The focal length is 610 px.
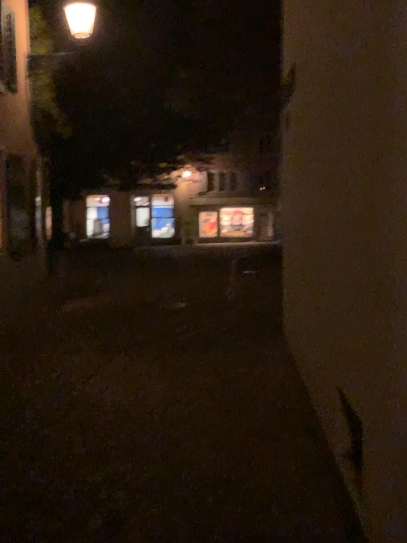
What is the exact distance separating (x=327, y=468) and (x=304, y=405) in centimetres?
91

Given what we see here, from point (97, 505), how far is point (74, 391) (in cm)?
191

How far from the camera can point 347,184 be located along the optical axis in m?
2.57

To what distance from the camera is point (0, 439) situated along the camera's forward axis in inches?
159

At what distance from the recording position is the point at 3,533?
296cm

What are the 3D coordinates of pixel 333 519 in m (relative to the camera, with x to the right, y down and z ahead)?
(0.61, 1.17, 2.94)

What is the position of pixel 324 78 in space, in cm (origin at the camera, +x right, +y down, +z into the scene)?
(60, -95, 300)

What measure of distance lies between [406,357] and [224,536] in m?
1.50

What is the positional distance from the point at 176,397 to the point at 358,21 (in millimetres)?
3288

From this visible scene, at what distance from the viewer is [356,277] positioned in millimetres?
2460

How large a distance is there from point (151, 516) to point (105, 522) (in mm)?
223

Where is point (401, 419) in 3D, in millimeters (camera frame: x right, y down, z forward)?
(589, 442, 1844)

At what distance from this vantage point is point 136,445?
3.91 metres

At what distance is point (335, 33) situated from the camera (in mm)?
2700

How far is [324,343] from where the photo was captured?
3.17m

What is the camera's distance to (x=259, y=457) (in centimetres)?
368

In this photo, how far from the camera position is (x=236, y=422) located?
424cm
